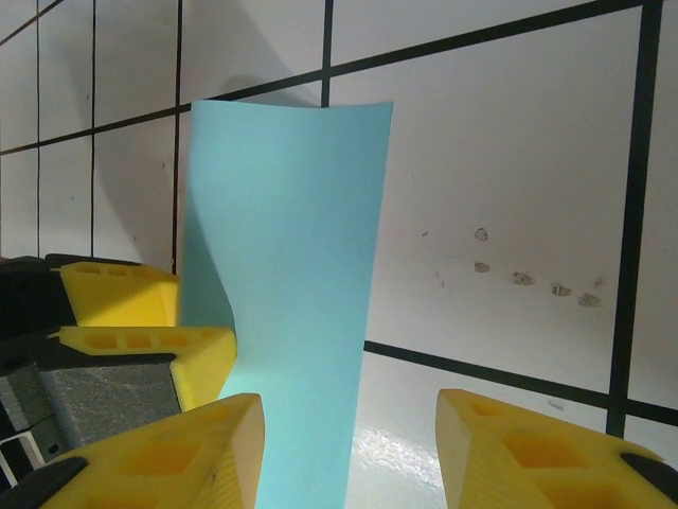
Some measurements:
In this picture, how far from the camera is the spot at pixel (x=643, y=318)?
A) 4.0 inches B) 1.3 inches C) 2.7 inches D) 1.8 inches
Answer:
A
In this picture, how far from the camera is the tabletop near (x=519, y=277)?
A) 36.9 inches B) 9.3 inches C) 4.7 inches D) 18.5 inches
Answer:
C
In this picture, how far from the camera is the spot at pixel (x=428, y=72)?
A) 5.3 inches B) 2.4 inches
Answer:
A
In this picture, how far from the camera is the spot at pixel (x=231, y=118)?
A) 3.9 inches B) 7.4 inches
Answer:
B
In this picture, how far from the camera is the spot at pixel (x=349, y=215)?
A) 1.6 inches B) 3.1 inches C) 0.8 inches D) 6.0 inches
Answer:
D
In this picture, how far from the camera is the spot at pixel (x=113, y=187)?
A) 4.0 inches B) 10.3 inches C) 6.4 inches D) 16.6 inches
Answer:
B
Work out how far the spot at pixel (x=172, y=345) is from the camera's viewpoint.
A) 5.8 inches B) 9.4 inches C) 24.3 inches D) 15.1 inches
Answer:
A
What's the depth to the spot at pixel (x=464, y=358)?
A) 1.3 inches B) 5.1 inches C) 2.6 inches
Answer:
B
